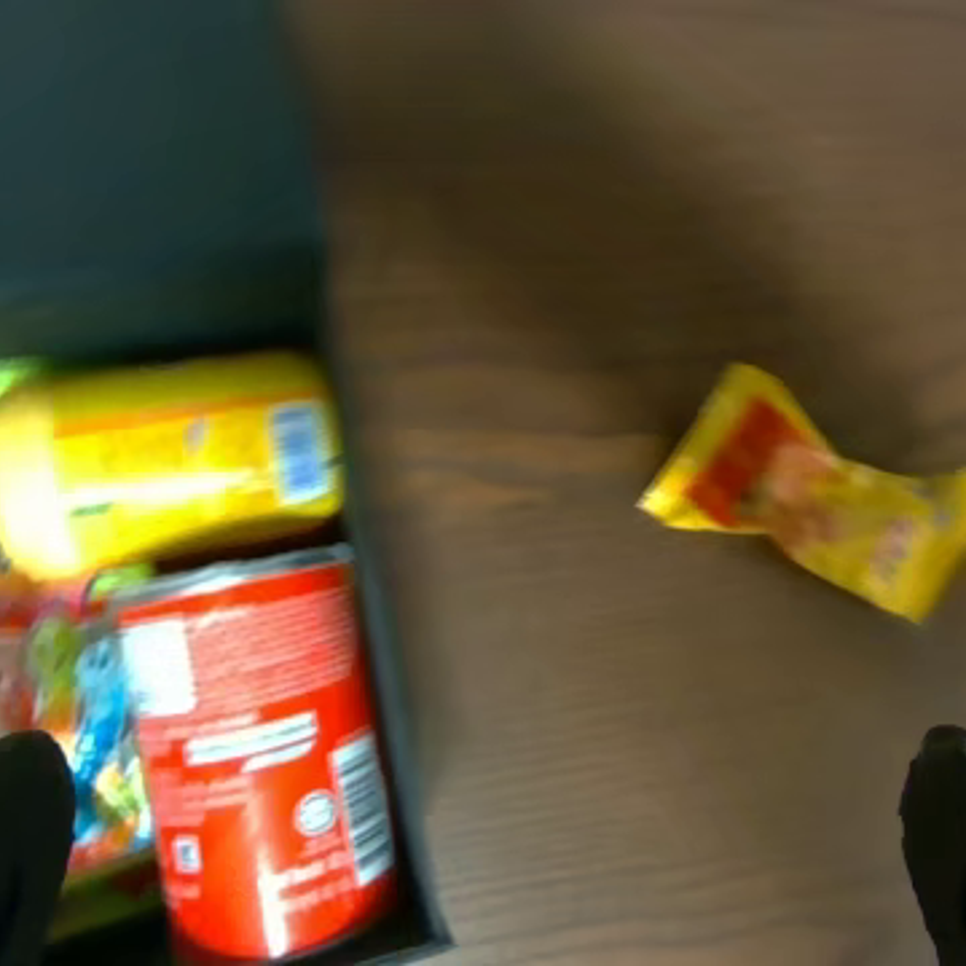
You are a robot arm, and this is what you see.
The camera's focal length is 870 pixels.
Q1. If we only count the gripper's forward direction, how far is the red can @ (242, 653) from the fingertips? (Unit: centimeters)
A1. About 12 centimeters.

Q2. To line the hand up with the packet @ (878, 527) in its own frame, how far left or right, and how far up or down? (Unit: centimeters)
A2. To center the packet @ (878, 527) on the tool axis, the gripper moves 14 centimeters to the right and 7 centimeters down.

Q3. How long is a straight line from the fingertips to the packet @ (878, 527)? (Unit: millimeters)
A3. I estimate 257 millimeters.

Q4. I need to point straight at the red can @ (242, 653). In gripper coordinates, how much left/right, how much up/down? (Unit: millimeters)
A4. Move the gripper 61 millimeters to the left and 65 millimeters down.

